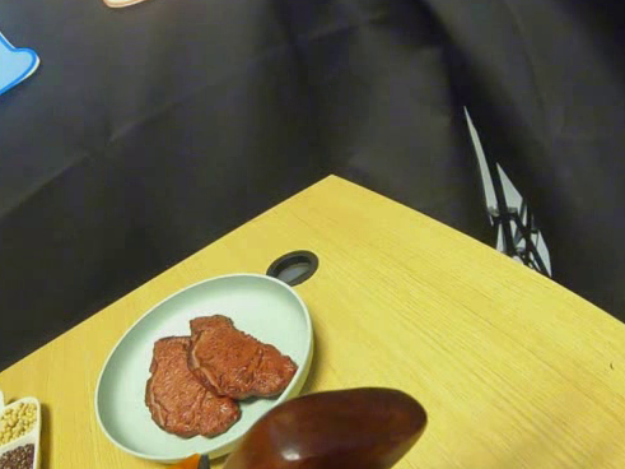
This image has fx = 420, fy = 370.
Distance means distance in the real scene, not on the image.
A straight line from point (399, 43) to point (43, 354) would be 72.6 cm long.
Point (115, 227) has a depth from the camera of 54.4 cm.
The estimated depth of point (517, 82) from the camera is 48.7 cm.
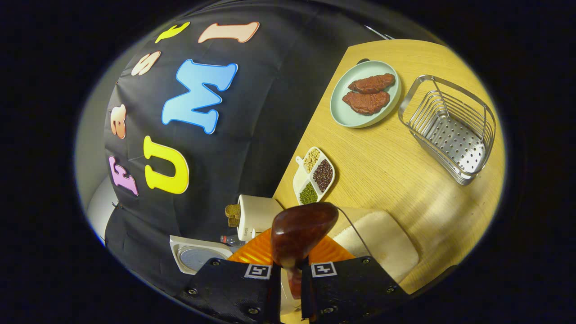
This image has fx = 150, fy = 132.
A straight line from point (322, 81) to point (173, 211) would be 112.5 cm long.
Point (173, 211) has a depth from the camera of 65.3 cm.
The estimated depth of point (187, 79) from the camera is 40.4 cm.
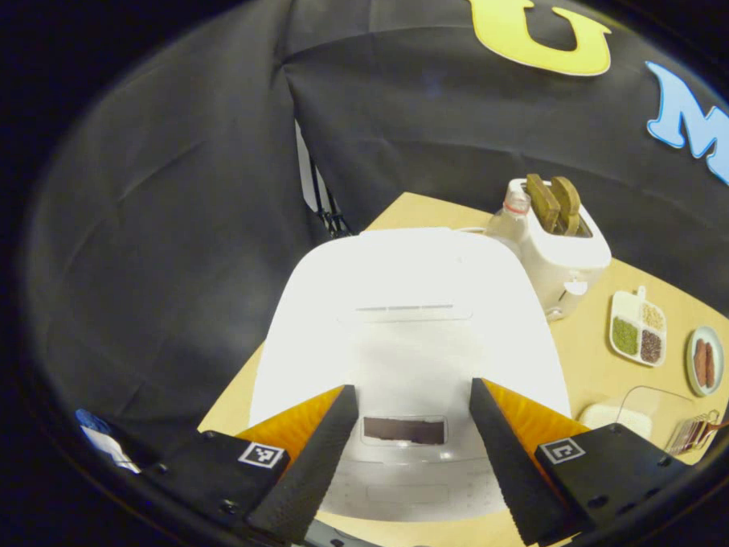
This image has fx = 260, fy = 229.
A straight line from point (280, 452) to point (532, 162) would be 66.9 cm long.
Point (264, 279) has a depth from the camera of 81.4 cm.
The estimated depth of point (532, 162) from the camera is 44.6 cm.
